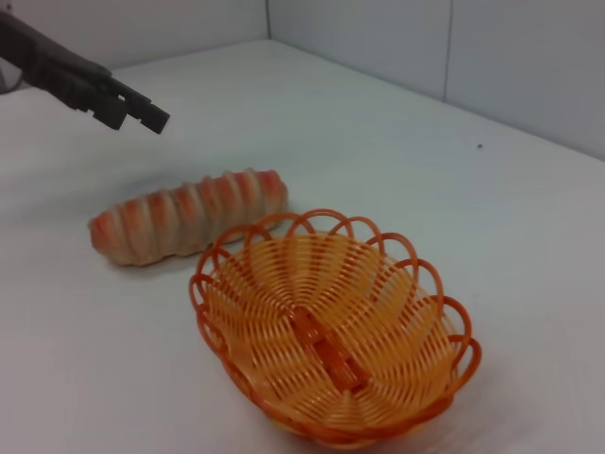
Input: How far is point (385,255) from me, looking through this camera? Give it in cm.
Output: 34.0
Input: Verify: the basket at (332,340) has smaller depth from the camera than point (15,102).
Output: Yes
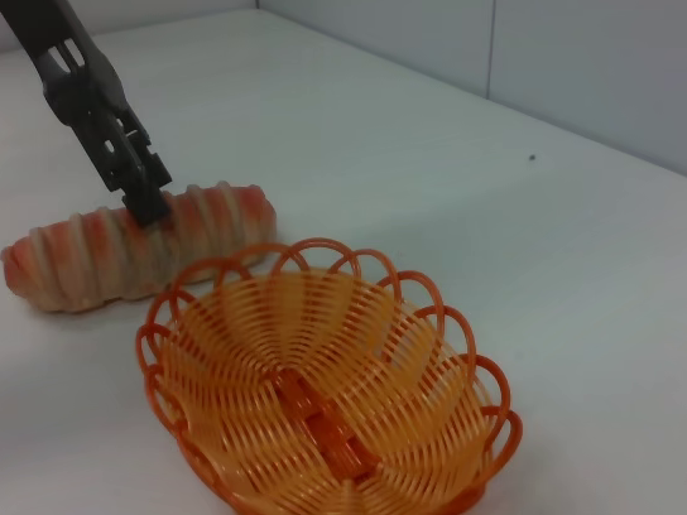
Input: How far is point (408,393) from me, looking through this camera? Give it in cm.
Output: 32.0
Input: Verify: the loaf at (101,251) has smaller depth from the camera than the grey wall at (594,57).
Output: Yes
